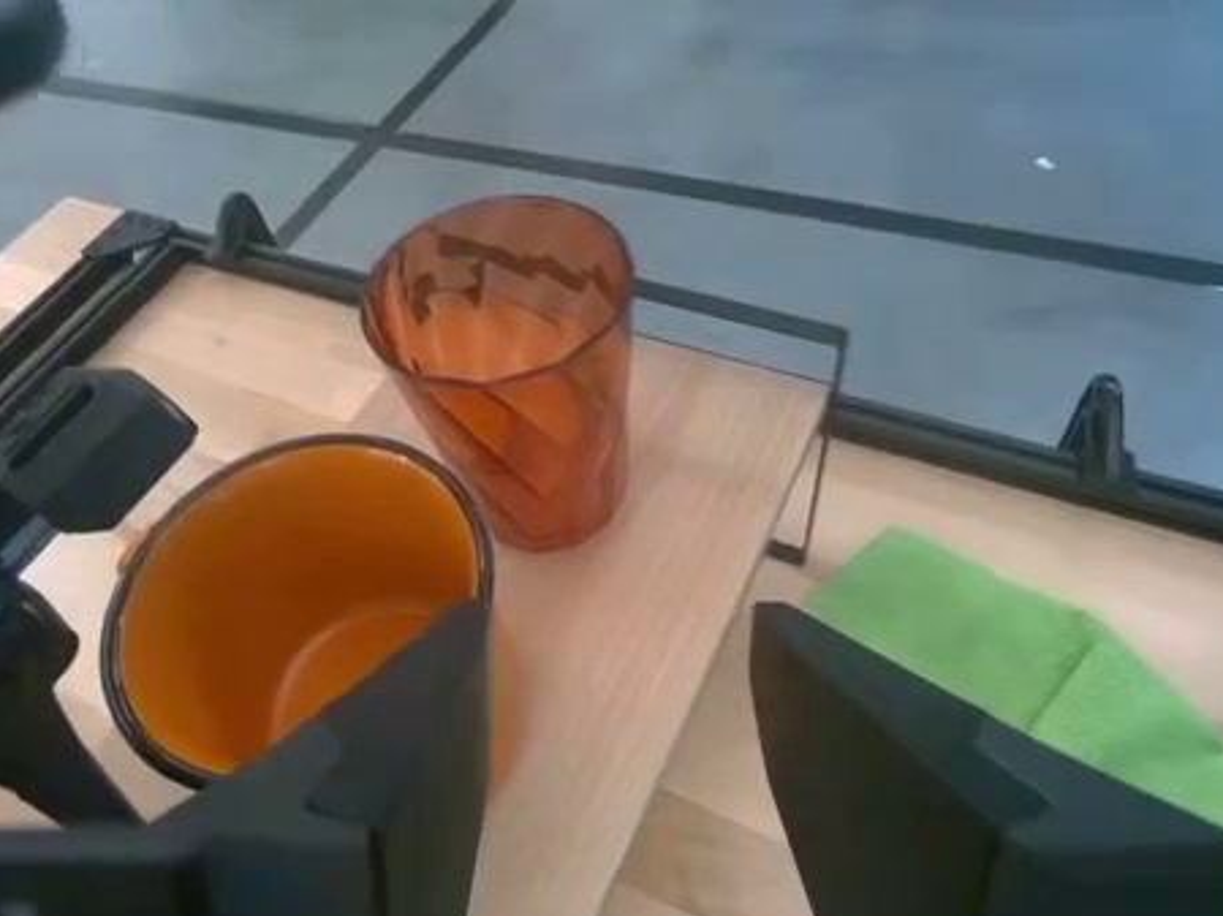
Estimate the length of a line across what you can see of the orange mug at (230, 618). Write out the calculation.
Real size ~ 11.1 cm
Opposite edges: (110, 702), (446, 471)
Apparent size = sqrt((446 - 110)**2 + (702 - 471)**2) = 408 px
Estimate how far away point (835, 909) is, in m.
0.082
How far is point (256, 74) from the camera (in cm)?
284.3
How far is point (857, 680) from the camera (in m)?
0.080
